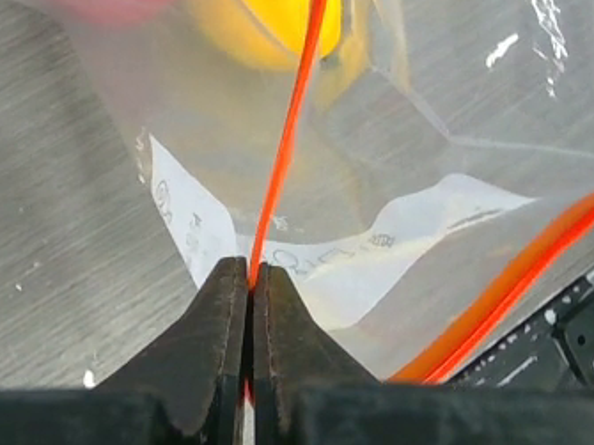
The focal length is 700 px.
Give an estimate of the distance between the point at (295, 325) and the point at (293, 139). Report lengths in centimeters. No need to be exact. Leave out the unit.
28
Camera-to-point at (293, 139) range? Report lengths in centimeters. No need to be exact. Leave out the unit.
38
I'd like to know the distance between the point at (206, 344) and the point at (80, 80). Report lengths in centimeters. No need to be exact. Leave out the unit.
27
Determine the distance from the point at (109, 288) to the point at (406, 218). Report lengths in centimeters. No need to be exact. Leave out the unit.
17
